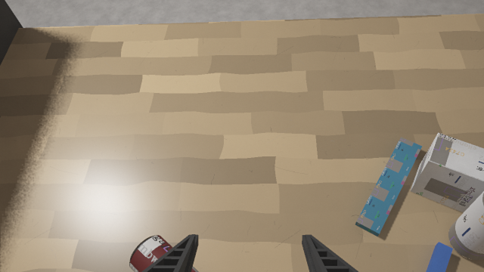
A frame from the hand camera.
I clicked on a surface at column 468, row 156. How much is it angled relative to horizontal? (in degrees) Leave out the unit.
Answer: 0
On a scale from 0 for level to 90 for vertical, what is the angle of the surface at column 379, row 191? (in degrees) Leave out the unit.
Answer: 0
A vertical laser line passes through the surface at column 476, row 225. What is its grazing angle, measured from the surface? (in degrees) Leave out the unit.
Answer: 0
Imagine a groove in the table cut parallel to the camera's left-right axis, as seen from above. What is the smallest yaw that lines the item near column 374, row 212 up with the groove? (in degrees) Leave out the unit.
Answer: 57
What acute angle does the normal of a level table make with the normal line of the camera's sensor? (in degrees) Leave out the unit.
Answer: 34
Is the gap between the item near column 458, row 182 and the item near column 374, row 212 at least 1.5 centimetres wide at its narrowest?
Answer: No
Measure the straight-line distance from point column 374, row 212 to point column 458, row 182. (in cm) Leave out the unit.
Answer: 10.9
